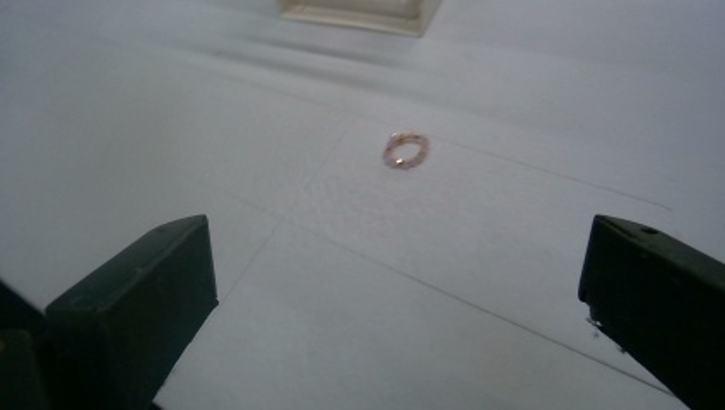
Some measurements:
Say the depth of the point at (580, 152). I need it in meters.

0.219 meters.

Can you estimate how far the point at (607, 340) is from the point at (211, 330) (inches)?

7.4 inches.

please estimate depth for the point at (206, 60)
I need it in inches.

12.6 inches.

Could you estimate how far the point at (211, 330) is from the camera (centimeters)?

19.0 centimeters.

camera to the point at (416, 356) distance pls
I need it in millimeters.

170 millimeters.

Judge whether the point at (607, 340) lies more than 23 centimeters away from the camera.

No.

